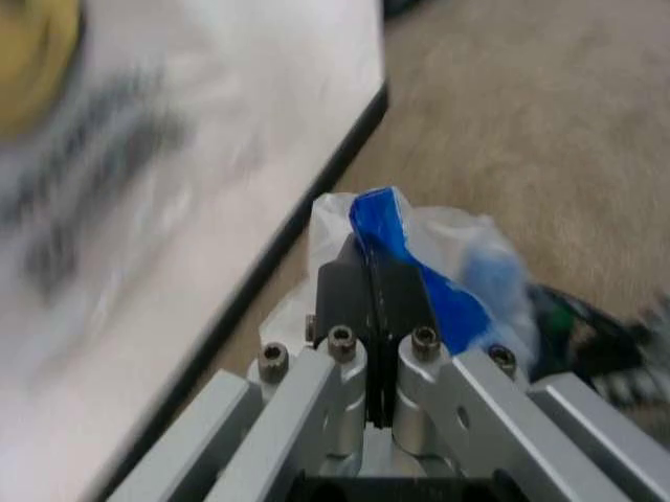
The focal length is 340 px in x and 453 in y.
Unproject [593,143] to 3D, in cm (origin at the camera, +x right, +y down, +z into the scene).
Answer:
(49.8, -15.9, 65.0)

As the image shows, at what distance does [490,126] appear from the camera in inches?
28.84

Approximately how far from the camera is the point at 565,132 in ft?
2.25

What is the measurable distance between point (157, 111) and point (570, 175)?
68.9 cm

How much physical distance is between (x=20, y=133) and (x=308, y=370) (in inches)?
11.39

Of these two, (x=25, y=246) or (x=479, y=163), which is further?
(x=479, y=163)

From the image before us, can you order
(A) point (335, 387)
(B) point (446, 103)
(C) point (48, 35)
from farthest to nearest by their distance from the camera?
(B) point (446, 103), (C) point (48, 35), (A) point (335, 387)

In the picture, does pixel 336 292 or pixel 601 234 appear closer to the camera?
pixel 336 292

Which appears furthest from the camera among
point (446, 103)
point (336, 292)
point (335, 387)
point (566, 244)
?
point (446, 103)

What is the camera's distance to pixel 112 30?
0.912 ft

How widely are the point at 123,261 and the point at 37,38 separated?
0.568 feet

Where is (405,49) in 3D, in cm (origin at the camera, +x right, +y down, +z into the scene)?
(19.1, -41.1, 91.0)

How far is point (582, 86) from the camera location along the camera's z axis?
2.403 feet

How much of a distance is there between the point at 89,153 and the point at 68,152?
1.7 cm

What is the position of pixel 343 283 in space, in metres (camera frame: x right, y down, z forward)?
(0.003, 0.008, 0.126)

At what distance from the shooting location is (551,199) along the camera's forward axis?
615 millimetres

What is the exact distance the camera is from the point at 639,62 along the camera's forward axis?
71.6 cm

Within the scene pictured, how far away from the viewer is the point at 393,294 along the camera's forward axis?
12.0 cm

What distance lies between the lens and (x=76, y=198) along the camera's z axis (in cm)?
29.4

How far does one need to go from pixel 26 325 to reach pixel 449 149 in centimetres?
70.6

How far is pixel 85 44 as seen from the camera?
0.27 meters

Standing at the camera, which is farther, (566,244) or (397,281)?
(566,244)
